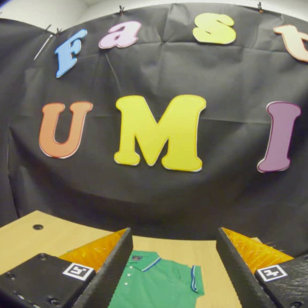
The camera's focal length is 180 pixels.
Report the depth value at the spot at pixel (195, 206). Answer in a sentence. Its depth is about 0.648 m.
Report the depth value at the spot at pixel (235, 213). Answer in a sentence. Its depth is about 0.623 m.
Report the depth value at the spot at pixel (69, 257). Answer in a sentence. Its depth is about 0.083 m.
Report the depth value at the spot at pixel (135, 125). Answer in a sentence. Its depth is about 0.666 m.
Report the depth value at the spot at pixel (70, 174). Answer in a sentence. Its depth is about 0.731 m.
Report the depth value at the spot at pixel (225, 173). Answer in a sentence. Its depth is about 0.591 m.
